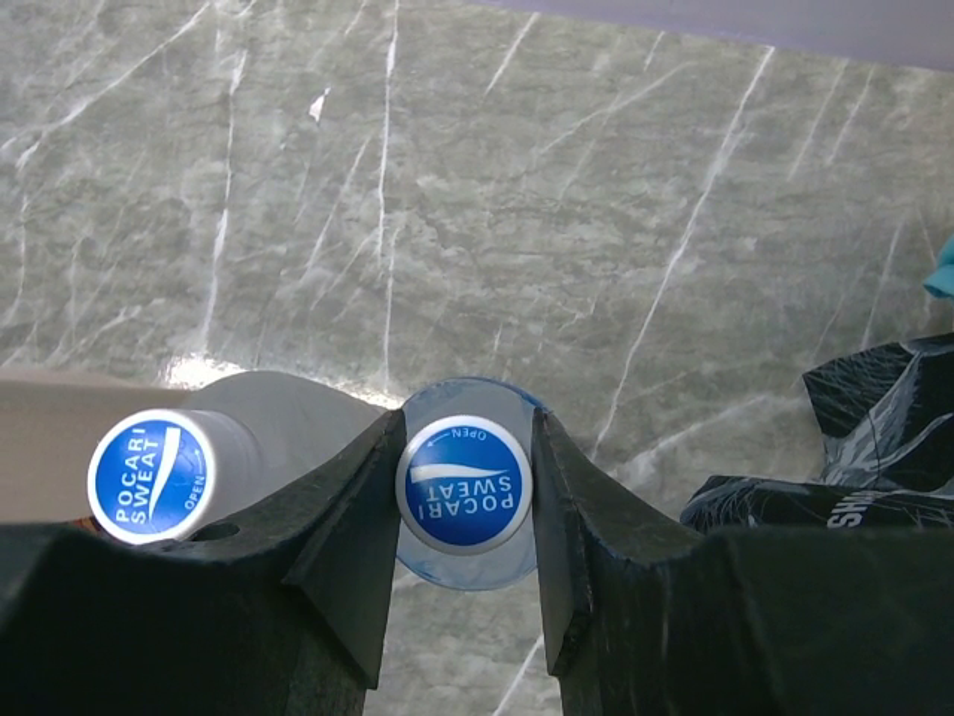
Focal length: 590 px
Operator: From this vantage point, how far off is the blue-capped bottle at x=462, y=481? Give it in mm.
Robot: 123 mm
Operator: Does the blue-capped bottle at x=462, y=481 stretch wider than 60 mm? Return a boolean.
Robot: false
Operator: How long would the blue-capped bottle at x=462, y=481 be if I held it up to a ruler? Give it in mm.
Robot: 51 mm
